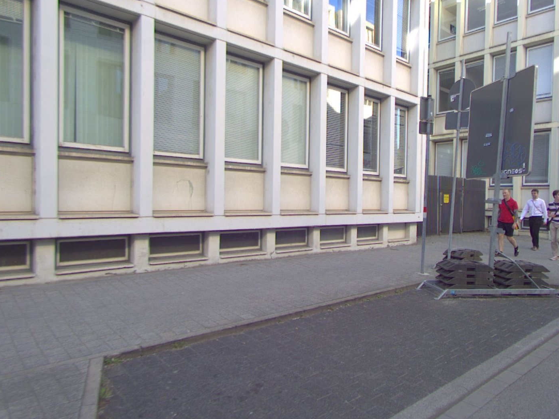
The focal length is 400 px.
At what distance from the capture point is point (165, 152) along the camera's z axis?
269 inches

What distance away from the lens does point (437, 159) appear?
1834 cm

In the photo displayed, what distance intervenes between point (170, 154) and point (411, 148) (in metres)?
7.20

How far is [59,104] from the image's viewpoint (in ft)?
19.0

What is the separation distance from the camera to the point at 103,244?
6315 millimetres

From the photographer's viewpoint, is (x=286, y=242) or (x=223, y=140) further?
(x=286, y=242)

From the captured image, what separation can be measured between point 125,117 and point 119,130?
389 mm

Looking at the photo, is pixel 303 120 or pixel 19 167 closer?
pixel 19 167

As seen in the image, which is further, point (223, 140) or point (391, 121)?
point (391, 121)

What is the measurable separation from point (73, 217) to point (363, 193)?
21.8 feet

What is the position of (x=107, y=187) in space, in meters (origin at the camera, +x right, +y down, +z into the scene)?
(-2.62, -0.33, 6.24)

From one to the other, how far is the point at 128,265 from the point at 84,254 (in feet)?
2.07

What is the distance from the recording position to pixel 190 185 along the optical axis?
278 inches

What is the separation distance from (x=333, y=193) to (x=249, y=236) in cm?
246

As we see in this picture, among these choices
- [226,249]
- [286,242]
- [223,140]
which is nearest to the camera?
[223,140]

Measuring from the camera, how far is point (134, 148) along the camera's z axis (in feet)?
21.0

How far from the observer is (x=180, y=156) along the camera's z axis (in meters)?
6.98

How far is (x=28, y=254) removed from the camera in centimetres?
567

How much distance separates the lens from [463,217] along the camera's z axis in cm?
1494

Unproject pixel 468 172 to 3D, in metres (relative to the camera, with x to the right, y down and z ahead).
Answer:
(3.53, -0.67, 7.26)

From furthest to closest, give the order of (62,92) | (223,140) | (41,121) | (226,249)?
(226,249) → (223,140) → (62,92) → (41,121)

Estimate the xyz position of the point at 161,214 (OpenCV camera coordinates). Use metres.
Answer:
(-1.88, 0.08, 6.51)

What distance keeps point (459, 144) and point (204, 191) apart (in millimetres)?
4984
